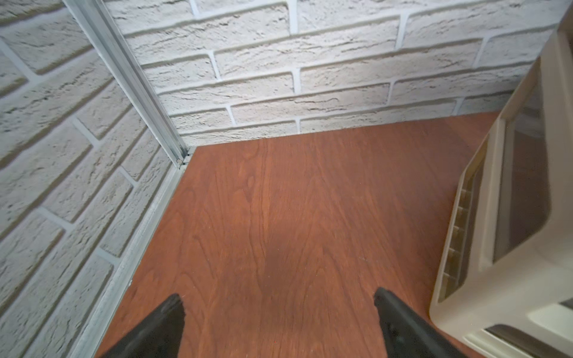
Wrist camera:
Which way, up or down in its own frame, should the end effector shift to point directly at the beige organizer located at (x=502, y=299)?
down

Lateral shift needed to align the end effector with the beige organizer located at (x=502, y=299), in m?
0.132 m right

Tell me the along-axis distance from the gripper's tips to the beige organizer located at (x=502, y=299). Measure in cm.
1.6 cm

